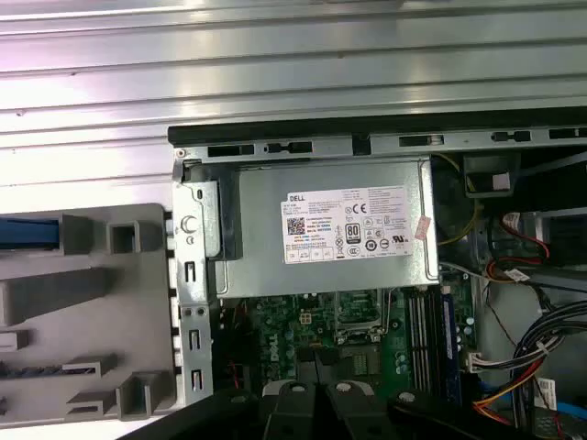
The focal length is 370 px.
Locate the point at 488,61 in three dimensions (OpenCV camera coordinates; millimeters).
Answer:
(211, -176, 386)

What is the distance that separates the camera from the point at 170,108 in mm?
379

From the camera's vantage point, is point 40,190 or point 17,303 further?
point 40,190

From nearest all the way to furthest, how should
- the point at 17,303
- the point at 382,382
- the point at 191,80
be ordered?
the point at 17,303
the point at 382,382
the point at 191,80

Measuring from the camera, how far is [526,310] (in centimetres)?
38.1

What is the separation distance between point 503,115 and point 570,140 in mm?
46

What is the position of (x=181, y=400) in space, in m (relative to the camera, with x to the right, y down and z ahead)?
(-0.112, 0.177, 0.366)

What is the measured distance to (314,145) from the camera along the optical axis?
0.212 metres

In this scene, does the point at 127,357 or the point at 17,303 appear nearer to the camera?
the point at 17,303

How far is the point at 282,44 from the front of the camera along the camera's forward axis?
383 millimetres

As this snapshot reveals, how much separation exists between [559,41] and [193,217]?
43.5 centimetres

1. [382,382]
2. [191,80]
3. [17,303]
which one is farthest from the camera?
[191,80]

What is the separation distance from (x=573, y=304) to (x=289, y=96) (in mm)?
322

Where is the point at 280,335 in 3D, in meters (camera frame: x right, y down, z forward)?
(-0.012, 0.108, 0.356)

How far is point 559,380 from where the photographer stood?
383 millimetres

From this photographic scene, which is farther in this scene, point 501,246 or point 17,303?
point 501,246

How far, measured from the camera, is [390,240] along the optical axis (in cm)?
22.1

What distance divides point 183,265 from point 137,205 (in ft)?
0.644

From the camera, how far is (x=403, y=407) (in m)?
0.103

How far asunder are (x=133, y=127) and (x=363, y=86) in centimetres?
24.6

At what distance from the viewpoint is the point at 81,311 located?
36.2 centimetres

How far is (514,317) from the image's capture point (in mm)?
381

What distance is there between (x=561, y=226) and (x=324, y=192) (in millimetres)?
207
